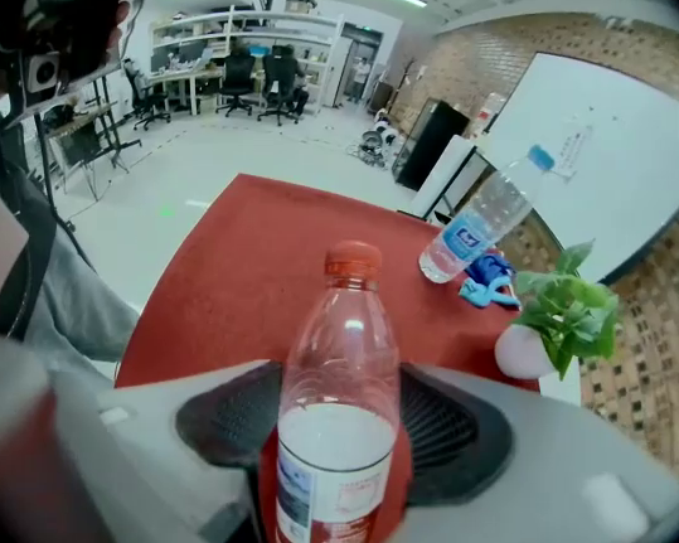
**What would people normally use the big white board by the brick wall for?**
Writing or drawing on

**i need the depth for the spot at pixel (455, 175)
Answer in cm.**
136.6 centimeters.

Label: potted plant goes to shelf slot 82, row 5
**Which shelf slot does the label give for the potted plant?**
Slot 82

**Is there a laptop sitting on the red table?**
No, there isn't.

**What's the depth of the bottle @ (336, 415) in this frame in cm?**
Approximately 7.0 centimeters.

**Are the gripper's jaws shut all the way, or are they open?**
Open, around a bottle

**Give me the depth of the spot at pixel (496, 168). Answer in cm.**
It's 90.2 centimeters away.

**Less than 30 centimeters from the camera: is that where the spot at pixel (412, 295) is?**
Yes.

